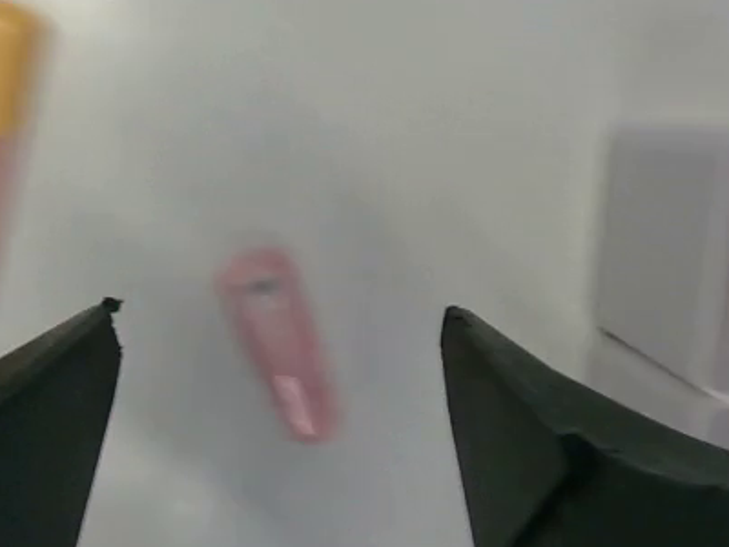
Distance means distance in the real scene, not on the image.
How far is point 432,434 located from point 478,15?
0.179m

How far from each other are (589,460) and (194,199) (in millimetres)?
214

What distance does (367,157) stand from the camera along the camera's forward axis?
0.281m

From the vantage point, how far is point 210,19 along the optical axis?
0.250 meters

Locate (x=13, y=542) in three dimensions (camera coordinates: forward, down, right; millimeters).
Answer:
(96, 37, -48)

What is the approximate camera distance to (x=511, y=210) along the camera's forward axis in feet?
1.003

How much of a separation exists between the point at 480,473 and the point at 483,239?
193 millimetres

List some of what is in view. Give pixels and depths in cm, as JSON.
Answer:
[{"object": "pink marker", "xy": [281, 345], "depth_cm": 28.1}]

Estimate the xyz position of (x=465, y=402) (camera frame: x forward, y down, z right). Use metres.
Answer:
(0.132, 0.023, 0.018)

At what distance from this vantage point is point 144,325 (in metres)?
0.275

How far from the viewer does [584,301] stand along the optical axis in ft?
1.078

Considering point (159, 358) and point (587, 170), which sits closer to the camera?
point (159, 358)

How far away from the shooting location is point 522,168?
0.302m

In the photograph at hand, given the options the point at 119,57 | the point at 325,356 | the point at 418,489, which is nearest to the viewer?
the point at 119,57

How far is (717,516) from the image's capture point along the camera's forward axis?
0.053 m

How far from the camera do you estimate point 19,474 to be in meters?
0.098

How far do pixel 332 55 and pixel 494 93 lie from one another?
0.226ft

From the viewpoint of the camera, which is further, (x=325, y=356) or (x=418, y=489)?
(x=418, y=489)
